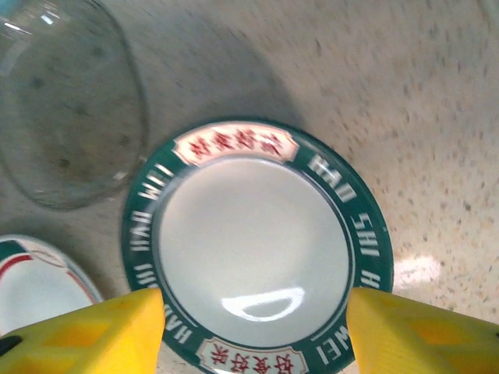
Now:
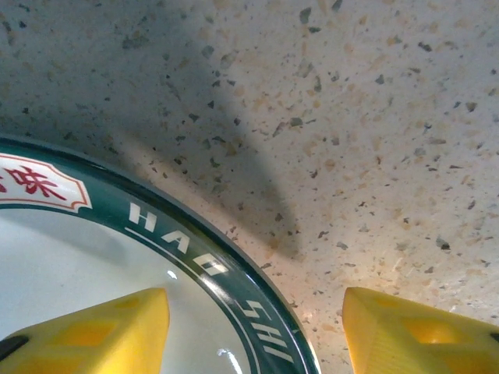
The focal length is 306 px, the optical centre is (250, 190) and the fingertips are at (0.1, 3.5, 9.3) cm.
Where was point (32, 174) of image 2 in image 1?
[274, 139]
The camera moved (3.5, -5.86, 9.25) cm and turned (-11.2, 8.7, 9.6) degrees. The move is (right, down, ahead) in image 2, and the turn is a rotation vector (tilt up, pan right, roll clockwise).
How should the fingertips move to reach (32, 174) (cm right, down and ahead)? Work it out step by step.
Same point in image 1: (274, 139)
Lens distortion: small
With the camera's turn undone = (274, 139) rotated by (11.2, -8.7, -9.6) degrees = (213, 75)
Parallax in x = 213 − 32 = 181 px
Pixels from centre = 213 − 250 = -37 px
Depth = (focal length × move right − pixels from centre × move ahead) ÷ parallax = (306 × 3.5 − (-37) × 9.25) ÷ 181 = (1071 − (-342.25)) ÷ 181 = 1413.25 ÷ 181 = 7.8 cm
Right of the camera = (x − centre x) × depth ÷ focal length = (32 − 250) × 7.8 ÷ 306 = -5.6 cm
Down from the camera = (y − centre y) × depth ÷ focal length = (174 − 190) × 7.8 ÷ 306 = -0.4 cm
From the fingertips = (right, down, depth) − fingertips = (-5.6, -0.4, 7.8) − (0.1, 3.5, 9.3) = (-5.7, -3.9, -1.5) cm
Between the fingers? no
